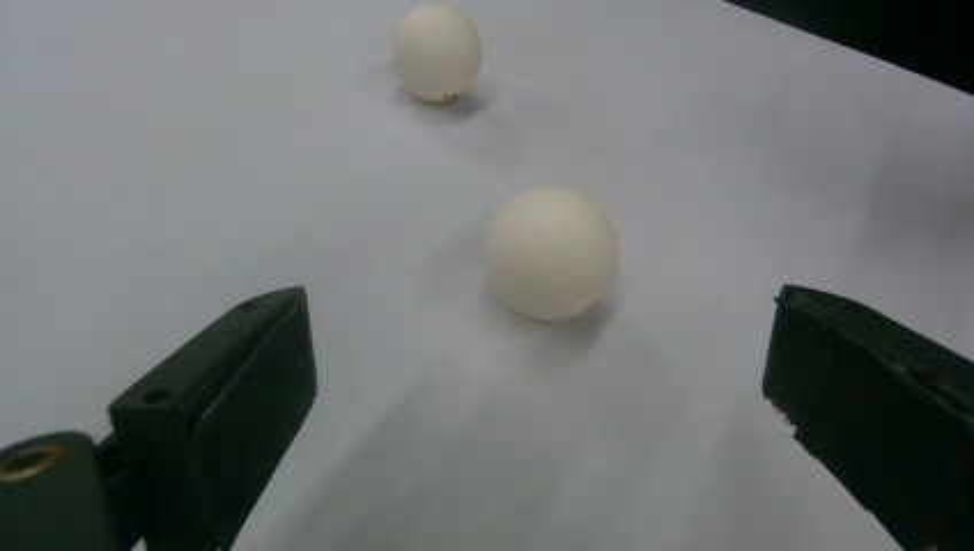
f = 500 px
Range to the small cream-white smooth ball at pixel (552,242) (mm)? 135 millimetres
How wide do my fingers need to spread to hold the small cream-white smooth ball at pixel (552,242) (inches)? 1.5 inches
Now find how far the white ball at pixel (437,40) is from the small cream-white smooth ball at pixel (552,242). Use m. 0.119 metres
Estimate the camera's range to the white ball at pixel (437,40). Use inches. 8.1 inches
